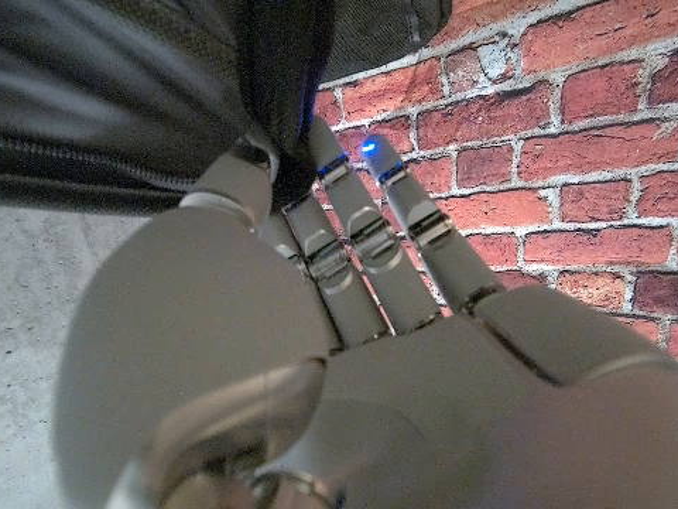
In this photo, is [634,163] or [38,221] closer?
[634,163]

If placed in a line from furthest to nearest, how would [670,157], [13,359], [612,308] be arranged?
1. [13,359]
2. [612,308]
3. [670,157]

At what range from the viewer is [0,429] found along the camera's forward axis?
694mm

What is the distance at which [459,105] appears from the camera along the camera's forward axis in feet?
1.66

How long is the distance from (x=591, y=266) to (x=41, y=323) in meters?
1.15

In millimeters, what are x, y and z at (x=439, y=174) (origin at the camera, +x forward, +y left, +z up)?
(552, -176, 127)

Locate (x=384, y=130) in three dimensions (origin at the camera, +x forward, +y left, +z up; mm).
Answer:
(578, -84, 206)

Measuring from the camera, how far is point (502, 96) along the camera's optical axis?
479 mm

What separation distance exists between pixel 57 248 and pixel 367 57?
0.89 metres

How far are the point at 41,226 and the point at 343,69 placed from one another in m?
0.85

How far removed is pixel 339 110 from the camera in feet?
1.93

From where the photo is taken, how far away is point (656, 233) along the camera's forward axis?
1.481ft

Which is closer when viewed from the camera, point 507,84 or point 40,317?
point 507,84

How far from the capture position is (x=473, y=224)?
1.826ft

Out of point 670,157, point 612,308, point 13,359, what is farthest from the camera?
point 13,359

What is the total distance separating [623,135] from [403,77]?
1.059ft

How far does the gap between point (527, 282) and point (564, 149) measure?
7.99 inches

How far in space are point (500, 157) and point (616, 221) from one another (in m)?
0.18

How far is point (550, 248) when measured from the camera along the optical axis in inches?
20.35

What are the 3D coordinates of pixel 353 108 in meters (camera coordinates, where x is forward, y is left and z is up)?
(0.578, -0.027, 0.244)

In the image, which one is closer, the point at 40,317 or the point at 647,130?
the point at 647,130

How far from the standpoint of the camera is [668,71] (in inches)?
15.54

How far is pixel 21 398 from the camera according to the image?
0.72 metres
